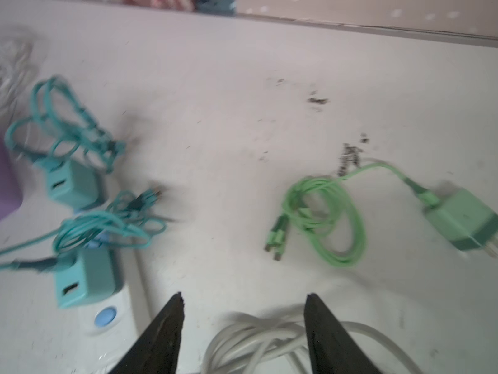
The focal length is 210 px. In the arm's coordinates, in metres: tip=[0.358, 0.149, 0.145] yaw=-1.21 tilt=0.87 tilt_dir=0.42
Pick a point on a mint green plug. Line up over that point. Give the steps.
Mint green plug: pixel (461, 220)
Spot straight below the gripper: (253, 291)
Offset right in the picture ≈ 0.204 m
Offset up in the picture ≈ 0.061 m
Picture right, in the arm's axes = (cos(yaw), sin(yaw)) = (cos(-1.21), sin(-1.21)) = (0.353, -0.936)
Picture up, in the arm's axes = (-sin(yaw), cos(yaw)) = (0.936, 0.353)
Move = offset right × picture right + offset up × picture up = 0.204 × (0.353, -0.936) + 0.061 × (0.936, 0.353) = (0.129, -0.169) m
Target = tip + move = (0.358, 0.149) + (0.129, -0.169) = (0.487, -0.020) m
Length of the move = √(0.129² + (-0.169)²) = 0.213 m
Already lined up (within 0.02 m)? 0.213 ≥ 0.02, so no
